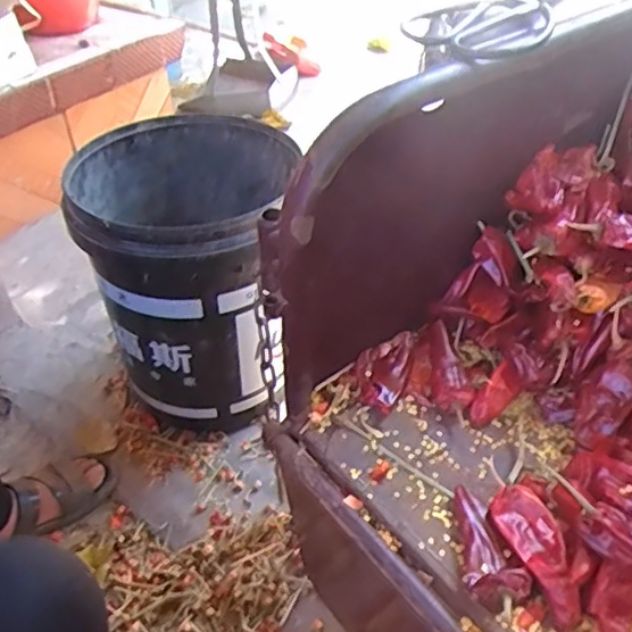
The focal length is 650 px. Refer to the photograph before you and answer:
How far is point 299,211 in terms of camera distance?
0.35 metres

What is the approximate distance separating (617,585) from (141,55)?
1.33 m

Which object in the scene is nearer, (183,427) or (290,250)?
(290,250)

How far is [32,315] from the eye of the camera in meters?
1.15

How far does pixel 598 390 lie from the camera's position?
44.3cm

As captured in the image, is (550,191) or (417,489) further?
(550,191)

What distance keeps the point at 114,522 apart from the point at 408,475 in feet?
1.97

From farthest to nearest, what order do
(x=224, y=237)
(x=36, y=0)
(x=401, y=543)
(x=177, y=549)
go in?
(x=36, y=0), (x=177, y=549), (x=224, y=237), (x=401, y=543)

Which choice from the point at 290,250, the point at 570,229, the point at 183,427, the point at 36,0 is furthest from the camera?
the point at 36,0

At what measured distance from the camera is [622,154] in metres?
0.53

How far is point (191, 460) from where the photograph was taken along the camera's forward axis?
3.077ft

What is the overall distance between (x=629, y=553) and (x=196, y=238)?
524mm

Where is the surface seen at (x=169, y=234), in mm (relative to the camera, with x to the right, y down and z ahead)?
(-162, -90, 723)

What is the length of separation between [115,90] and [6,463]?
0.78 m

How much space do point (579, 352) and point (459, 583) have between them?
7.67 inches

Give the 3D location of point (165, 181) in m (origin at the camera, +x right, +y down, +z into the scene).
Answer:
(-0.225, -0.201, 0.969)

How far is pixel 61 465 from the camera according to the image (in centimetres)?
92.7

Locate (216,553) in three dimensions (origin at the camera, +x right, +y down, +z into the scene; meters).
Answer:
(-0.129, 0.308, 0.845)

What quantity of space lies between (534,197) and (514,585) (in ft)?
0.88

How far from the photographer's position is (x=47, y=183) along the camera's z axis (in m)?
1.38

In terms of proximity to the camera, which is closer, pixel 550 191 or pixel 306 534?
pixel 550 191

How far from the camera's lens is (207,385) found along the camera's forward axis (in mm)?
894

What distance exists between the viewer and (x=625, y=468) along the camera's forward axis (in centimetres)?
39.1
